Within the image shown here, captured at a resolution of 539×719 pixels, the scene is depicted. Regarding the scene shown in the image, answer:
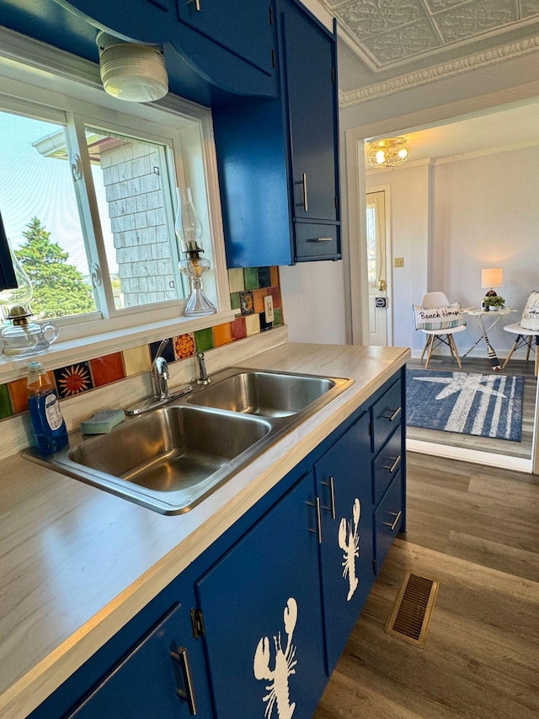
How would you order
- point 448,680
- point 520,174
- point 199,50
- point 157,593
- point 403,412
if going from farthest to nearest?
1. point 520,174
2. point 403,412
3. point 448,680
4. point 199,50
5. point 157,593

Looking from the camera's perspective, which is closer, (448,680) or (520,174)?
(448,680)

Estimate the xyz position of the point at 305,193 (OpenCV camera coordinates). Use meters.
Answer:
(0.14, -0.63, 1.52)

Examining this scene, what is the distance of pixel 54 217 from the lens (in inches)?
47.7

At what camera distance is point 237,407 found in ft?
5.01

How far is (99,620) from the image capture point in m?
0.50

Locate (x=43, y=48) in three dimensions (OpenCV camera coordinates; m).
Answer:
(-0.60, -0.82, 1.05)

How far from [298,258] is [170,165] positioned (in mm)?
619

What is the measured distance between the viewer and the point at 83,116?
1270 millimetres

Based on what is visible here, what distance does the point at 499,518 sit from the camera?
202 cm

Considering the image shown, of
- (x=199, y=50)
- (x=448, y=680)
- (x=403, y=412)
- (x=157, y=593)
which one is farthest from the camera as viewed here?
(x=403, y=412)

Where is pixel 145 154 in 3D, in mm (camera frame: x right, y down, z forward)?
(-469, -772, 1510)

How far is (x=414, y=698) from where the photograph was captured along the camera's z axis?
4.10ft

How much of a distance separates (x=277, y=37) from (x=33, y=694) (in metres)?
1.75

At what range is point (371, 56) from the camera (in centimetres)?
202

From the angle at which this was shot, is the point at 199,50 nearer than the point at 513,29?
Yes

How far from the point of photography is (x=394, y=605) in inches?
62.2

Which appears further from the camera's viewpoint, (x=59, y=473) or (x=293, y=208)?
(x=293, y=208)

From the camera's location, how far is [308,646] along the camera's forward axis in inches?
42.5

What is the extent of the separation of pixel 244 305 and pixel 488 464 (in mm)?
1863

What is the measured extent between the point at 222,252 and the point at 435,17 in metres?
1.39

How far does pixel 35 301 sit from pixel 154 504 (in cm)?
79

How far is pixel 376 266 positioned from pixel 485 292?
1.35m
